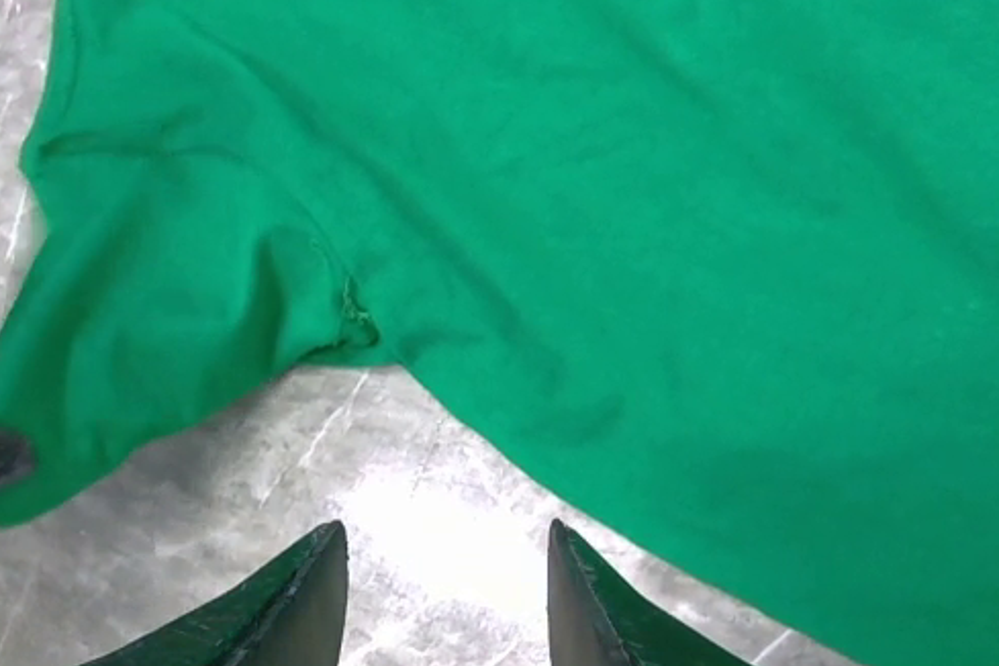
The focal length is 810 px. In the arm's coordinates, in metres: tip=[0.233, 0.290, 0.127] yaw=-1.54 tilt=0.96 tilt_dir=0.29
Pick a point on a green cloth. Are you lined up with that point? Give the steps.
Green cloth: pixel (738, 238)
Going straight down, the gripper lands at: (585, 516)
Offset right in the image ≈ 0.049 m
Offset up in the image ≈ 0.084 m
Image right, in the arm's axes = (cos(yaw), sin(yaw)) = (cos(-1.54), sin(-1.54)) = (0.031, -1.000)
Image up, in the arm's axes = (-sin(yaw), cos(yaw)) = (1.000, 0.031)
Move = offset right × image right + offset up × image up = 0.049 × (0.031, -1.000) + 0.084 × (1.000, 0.031) = (0.086, -0.046) m
Target = tip + move = (0.233, 0.290) + (0.086, -0.046) = (0.319, 0.244) m
Distance to move = √(0.086² + (-0.046)²) = 0.098 m
Lined up (within 0.02 m)? 0.098 ≥ 0.02, so no
